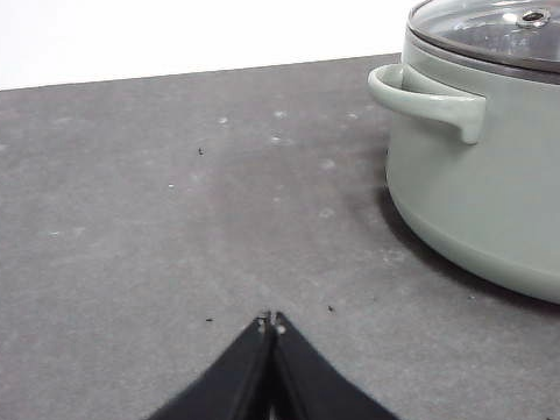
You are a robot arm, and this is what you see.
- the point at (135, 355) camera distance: 0.289 m
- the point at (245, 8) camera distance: 0.750 m
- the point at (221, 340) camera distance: 0.296 m
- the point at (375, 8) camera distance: 0.775 m
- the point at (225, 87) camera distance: 0.698 m
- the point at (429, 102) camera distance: 0.265 m
